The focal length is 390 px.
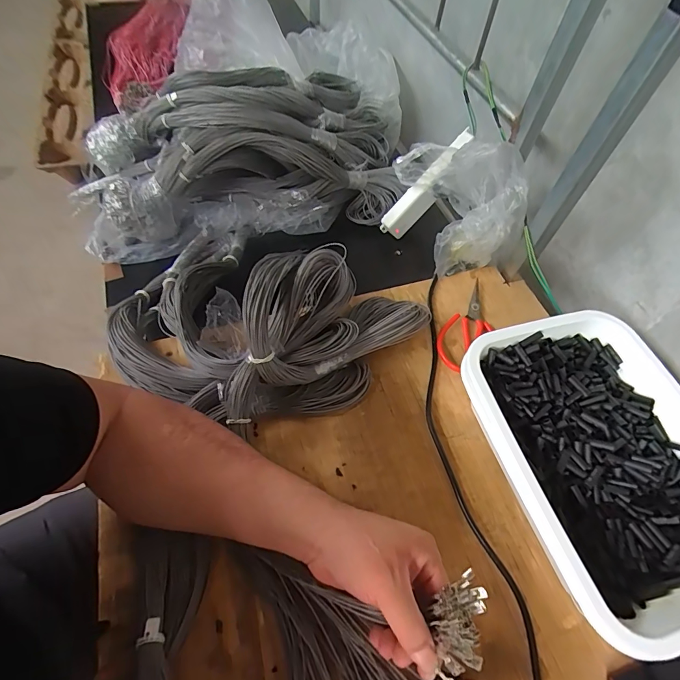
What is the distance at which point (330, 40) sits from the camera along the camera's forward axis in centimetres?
78.6

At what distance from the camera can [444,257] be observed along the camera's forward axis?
56.6 cm

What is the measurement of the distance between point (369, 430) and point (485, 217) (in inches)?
12.93

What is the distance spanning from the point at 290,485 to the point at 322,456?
99mm

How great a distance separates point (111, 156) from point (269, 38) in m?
0.383

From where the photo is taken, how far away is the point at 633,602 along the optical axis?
1.134 ft

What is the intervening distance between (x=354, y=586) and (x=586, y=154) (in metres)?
0.483

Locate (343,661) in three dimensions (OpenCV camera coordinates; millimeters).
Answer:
(3, 280, 338)

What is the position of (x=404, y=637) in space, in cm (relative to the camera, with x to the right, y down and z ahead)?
(4.5, 21.1, 27.4)

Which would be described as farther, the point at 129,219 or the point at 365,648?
the point at 129,219

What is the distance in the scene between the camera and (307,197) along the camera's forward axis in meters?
0.652

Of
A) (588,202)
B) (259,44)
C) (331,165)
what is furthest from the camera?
(259,44)

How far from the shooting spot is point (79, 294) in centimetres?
137.1

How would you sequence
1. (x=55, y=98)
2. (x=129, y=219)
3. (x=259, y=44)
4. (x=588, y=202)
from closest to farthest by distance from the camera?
1. (x=588, y=202)
2. (x=129, y=219)
3. (x=259, y=44)
4. (x=55, y=98)

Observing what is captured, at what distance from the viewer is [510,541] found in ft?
1.311

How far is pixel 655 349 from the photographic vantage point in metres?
0.483

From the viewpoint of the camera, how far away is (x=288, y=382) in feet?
1.425

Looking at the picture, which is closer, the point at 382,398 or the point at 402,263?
the point at 382,398

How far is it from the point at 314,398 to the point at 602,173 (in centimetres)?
46.5

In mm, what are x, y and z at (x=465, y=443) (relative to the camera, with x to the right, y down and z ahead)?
(146, 121, 453)

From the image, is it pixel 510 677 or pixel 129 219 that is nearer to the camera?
pixel 510 677

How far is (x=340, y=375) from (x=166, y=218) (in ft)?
1.249

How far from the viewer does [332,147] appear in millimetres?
668
